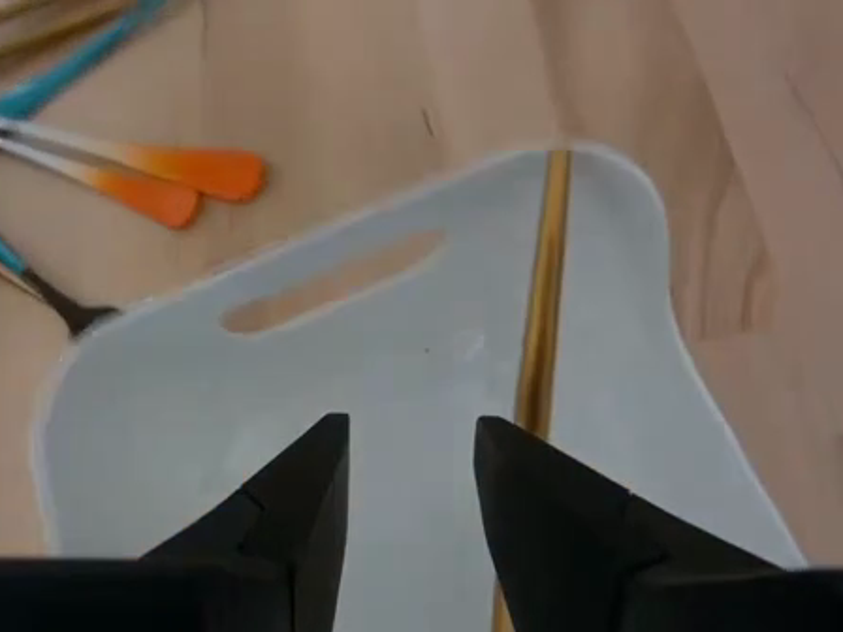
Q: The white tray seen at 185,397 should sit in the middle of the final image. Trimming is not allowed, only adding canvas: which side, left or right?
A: left
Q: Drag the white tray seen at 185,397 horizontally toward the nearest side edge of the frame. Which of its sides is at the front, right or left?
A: left
